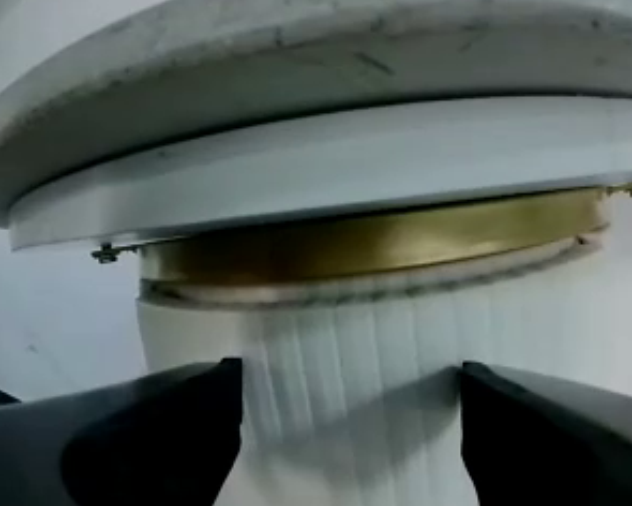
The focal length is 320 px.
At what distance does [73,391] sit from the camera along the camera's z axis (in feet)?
3.303

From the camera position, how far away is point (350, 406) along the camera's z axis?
0.105 m

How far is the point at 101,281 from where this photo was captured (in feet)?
2.936

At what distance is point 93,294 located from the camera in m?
0.913

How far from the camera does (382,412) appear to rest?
0.104 metres

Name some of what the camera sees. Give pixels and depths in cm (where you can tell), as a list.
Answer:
- drawer (360, 384): 10.3 cm
- shiny gold band (378, 241)

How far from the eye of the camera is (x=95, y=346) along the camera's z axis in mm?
934

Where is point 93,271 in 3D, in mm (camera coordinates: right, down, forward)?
(-680, 73, 904)

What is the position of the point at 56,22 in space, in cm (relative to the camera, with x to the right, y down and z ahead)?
(-110.1, -89.6, 93.8)

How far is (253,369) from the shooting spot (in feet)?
0.351

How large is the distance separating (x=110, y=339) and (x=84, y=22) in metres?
1.114

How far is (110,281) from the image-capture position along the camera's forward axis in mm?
882
